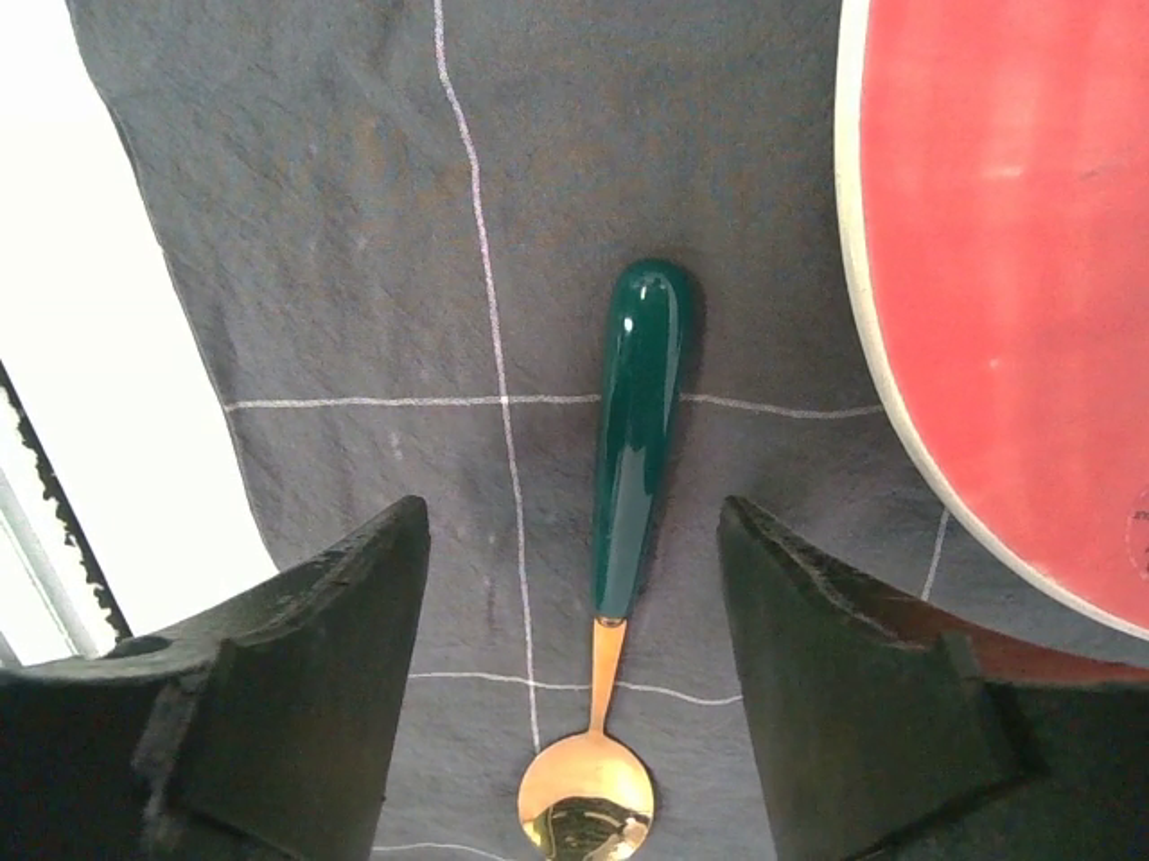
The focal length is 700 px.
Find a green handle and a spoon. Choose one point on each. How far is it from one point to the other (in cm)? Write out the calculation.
Green handle: pixel (652, 309), depth ≈ 13.0 cm
Spoon: pixel (587, 790), depth ≈ 20.7 cm
Offset across the image ≈ 13.0 cm
Depth offset = 20.7 - 13.0 = 7.7 cm
Distance = √(offset across the image² + depth offset²) = √(13.0² + 7.7²) = 15.1 cm
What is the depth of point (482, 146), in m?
0.126
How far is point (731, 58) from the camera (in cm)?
11.5
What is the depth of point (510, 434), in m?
0.156
